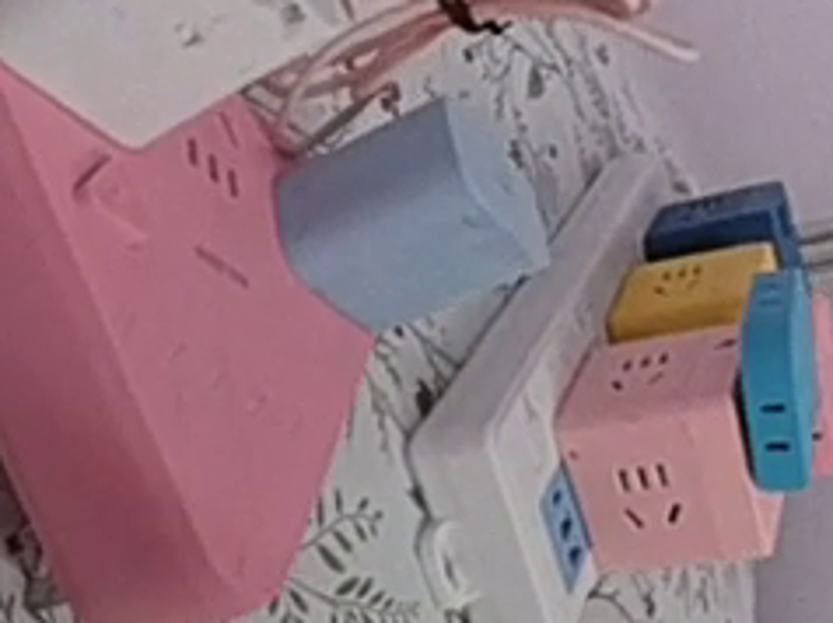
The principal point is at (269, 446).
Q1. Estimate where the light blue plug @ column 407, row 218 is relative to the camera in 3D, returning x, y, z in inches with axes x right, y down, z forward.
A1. 1.0, -1.7, 8.8

